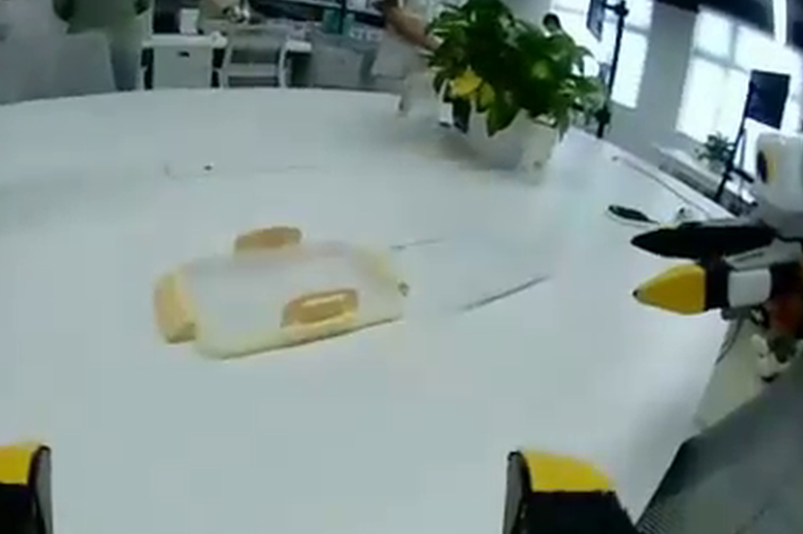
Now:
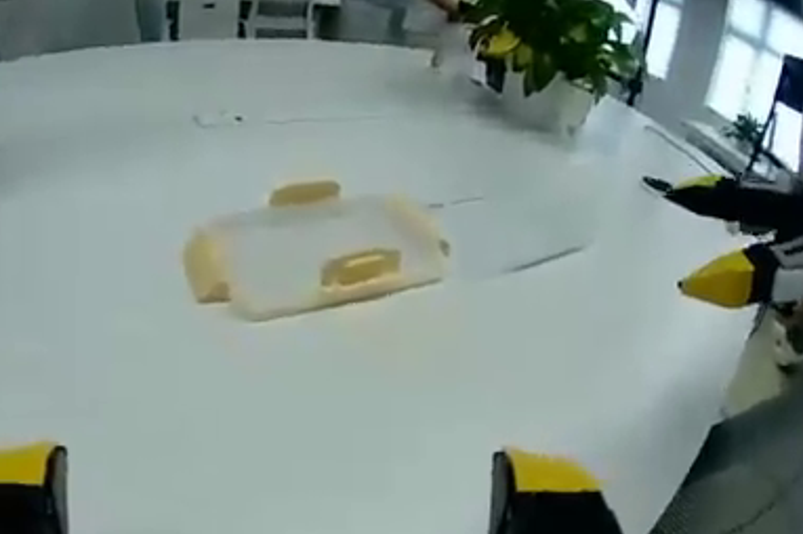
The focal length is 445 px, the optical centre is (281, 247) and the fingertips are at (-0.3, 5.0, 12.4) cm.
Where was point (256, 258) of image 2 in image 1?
[221, 299]
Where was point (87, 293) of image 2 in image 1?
[62, 332]
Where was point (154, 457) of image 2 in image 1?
[128, 482]
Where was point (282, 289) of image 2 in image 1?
[247, 328]
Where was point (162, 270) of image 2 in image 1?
[132, 311]
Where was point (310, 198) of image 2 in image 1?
[273, 243]
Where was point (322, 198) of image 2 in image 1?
[285, 243]
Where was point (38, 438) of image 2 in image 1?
[22, 440]
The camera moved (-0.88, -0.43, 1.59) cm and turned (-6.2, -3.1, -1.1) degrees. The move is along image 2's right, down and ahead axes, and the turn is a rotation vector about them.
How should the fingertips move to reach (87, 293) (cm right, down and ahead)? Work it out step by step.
Match in image 1: (62, 332)
Lens distortion: too large to triangulate
Depth: about 27.9 cm
Right of the camera: about -13.1 cm
Down from the camera: about 3.1 cm
From the fingertips = (right, down, depth) - fingertips = (-13.1, 3.1, 27.9) - (-0.3, 5.0, 12.4) = (-12.8, -1.9, 15.5) cm
Would the fingertips close on that exact spot? no
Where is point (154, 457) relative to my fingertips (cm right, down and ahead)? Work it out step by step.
Match in image 1: (128, 482)
Lens distortion: too large to triangulate
Depth: about 19.2 cm
Right of the camera: about -6.1 cm
Down from the camera: about 10.2 cm
From the fingertips = (right, down, depth) - fingertips = (-6.1, 10.2, 19.2) - (-0.3, 5.0, 12.4) = (-5.8, 5.2, 6.8) cm
Would the fingertips close on that exact spot? no
